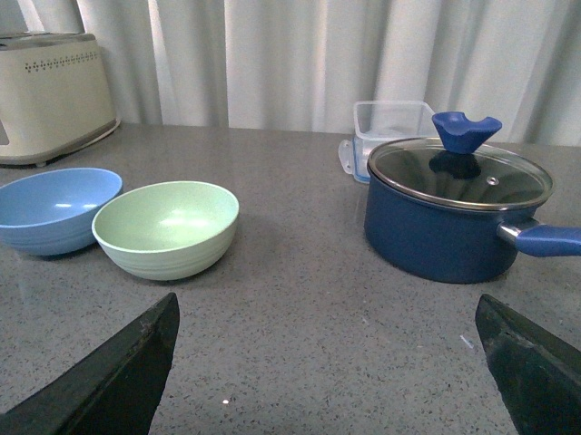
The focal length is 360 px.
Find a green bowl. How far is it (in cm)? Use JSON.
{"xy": [164, 231], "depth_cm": 40.6}
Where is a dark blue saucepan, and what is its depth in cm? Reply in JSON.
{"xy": [448, 217], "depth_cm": 31.0}
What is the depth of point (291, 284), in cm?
34.7
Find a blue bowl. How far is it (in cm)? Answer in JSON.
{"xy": [49, 208], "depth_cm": 43.0}
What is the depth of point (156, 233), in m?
0.402
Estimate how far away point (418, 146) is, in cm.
41.0
